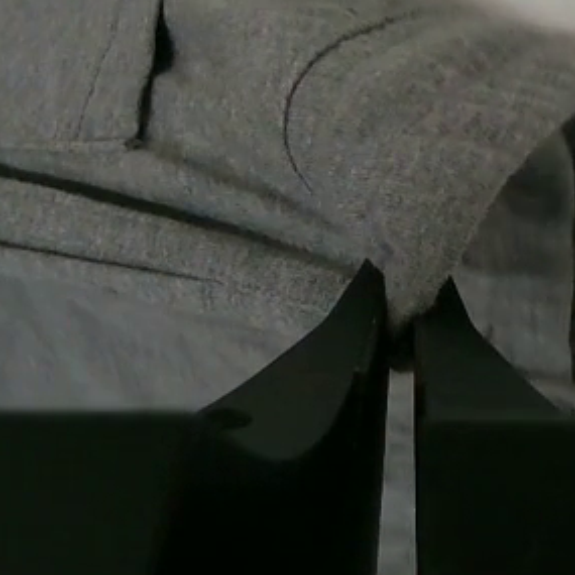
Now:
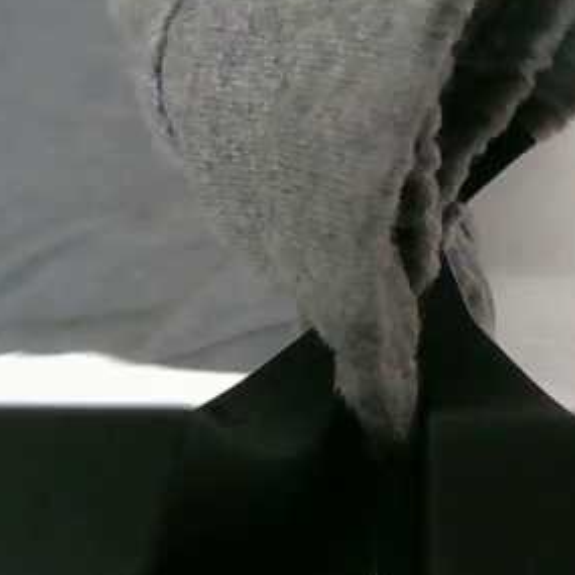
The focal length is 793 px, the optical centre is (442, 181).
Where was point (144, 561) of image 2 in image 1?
on the gripper
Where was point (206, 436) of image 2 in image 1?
on the gripper
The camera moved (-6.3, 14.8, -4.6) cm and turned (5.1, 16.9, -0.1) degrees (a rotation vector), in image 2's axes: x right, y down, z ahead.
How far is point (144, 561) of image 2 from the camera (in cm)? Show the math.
Match in image 1: it moves with the camera, so can't triangulate
Depth ≈ 3.1 cm
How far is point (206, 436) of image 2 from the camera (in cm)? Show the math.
Match in image 1: it moves with the camera, so can't triangulate
Depth ≈ 4.0 cm
